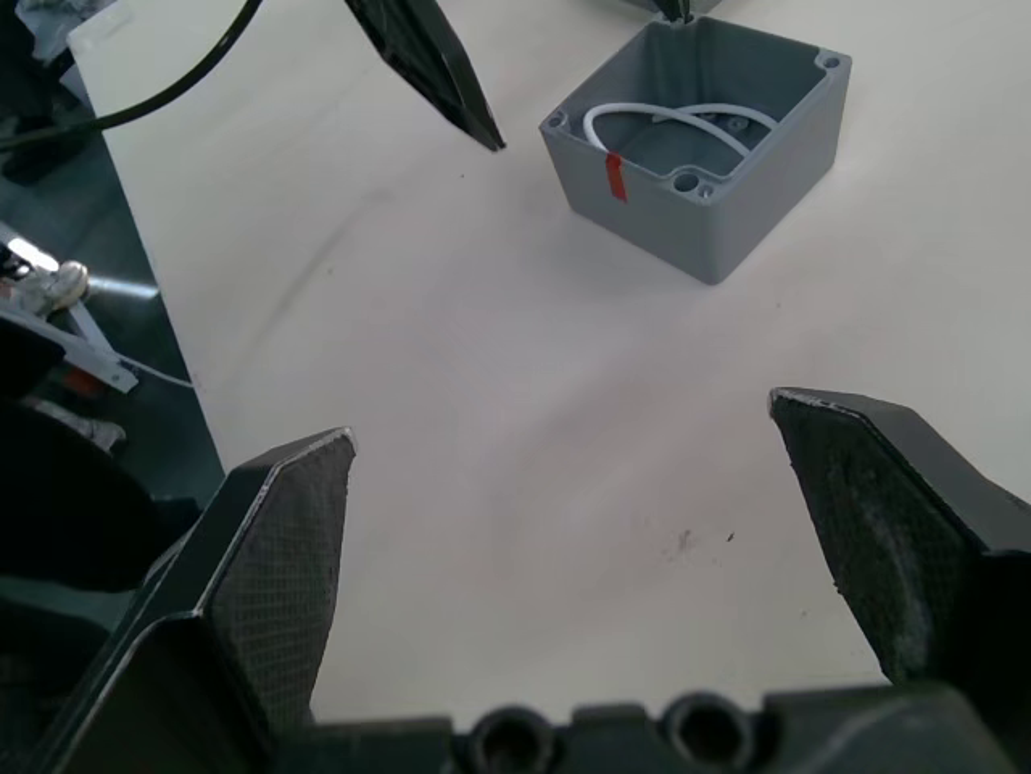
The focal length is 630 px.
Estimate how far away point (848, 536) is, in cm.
8.1
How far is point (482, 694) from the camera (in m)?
0.173
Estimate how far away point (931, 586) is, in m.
0.065
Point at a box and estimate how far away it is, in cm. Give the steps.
Position in the image: (695, 150)
Endpoints: (620, 48), (789, 209)
Apparent span = √((789 - 620)² + (209 - 48)²) = 233 px
True span ≈ 8.3 cm
Distance from the camera = focal length · true span / apparent span = 630 · 8.3 / 233 = 22.4 cm
